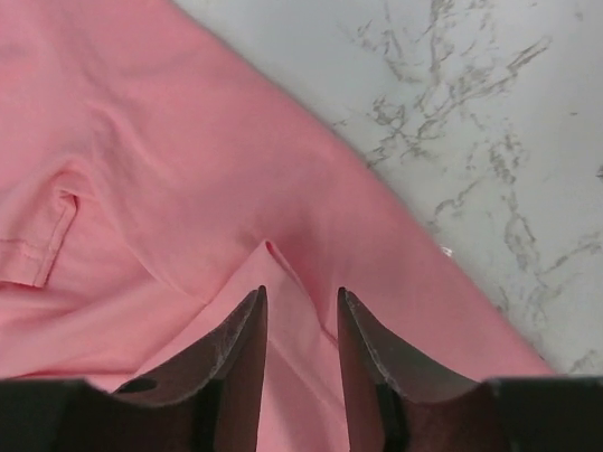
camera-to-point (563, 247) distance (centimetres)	17.6
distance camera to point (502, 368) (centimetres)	18.5
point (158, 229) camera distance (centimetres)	20.6
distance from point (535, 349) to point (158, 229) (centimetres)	17.6
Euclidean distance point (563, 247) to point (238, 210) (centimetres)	13.8
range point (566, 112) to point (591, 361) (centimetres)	10.3
